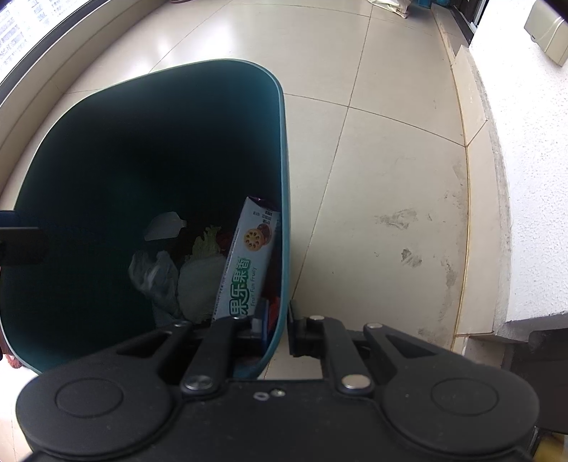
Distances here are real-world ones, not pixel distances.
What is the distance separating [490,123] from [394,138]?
0.667ft

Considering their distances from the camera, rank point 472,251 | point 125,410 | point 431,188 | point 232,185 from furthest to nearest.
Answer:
point 431,188 > point 472,251 > point 232,185 > point 125,410

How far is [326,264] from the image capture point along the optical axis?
397 mm

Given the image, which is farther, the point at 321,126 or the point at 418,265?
the point at 321,126

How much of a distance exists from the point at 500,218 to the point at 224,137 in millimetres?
379

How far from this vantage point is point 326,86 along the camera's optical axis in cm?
53.8

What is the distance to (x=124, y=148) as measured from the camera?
0.223 metres

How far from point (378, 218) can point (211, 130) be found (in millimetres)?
300

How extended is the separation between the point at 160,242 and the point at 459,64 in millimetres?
812

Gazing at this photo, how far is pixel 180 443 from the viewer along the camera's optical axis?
0.034 meters

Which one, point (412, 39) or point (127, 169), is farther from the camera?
point (412, 39)

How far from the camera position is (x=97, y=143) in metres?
0.199

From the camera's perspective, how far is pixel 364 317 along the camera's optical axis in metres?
0.364

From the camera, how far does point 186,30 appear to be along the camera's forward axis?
720mm

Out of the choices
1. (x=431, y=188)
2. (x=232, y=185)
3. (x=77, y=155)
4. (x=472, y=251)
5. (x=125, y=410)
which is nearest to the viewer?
(x=125, y=410)

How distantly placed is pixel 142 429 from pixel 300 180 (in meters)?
0.437

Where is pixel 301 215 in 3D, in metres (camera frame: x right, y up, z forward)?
(0.027, 0.024, 0.428)

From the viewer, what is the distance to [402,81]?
54.1 cm

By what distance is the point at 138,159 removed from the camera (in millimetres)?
244

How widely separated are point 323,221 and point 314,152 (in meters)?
0.136

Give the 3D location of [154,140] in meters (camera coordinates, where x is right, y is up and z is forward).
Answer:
(-0.126, 0.090, 0.229)

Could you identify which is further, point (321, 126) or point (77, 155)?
point (321, 126)

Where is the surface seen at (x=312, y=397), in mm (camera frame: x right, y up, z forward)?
(6, -37, 51)
